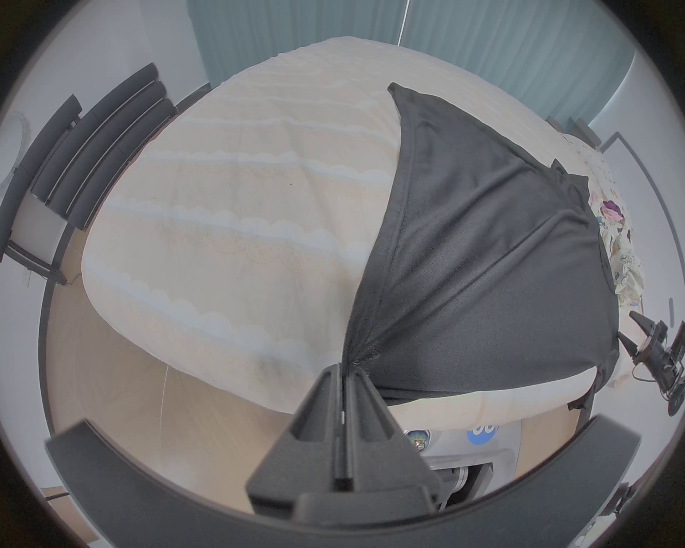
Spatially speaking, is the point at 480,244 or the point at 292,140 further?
the point at 292,140

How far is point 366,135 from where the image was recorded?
0.576 ft

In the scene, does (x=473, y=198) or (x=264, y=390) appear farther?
(x=473, y=198)

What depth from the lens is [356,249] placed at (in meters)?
0.130

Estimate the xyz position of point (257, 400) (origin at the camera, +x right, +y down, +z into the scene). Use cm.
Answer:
(-6.2, 9.3, 11.2)

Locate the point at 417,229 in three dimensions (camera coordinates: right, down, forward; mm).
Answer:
(57, -33, 130)

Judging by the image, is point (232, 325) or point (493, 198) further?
point (493, 198)

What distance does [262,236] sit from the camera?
0.129 metres

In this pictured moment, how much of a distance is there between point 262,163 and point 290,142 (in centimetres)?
4.0

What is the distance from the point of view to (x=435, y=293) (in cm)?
11.8

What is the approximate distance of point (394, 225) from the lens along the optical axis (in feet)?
0.430

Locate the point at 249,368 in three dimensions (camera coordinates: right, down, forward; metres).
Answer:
(-0.060, 0.062, 0.106)

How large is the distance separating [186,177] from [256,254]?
0.135 metres

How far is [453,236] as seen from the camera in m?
0.131

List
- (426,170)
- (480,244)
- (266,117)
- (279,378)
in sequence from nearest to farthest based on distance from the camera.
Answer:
(279,378) → (480,244) → (426,170) → (266,117)

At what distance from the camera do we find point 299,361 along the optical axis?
0.353 ft

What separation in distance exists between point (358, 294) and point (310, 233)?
0.181ft

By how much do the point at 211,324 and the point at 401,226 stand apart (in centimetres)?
15.2

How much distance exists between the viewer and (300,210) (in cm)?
13.7

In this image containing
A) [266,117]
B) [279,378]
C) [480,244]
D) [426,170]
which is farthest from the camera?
[266,117]

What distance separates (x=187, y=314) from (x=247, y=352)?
54 millimetres

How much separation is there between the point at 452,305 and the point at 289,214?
0.137m

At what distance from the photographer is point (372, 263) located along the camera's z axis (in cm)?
12.2
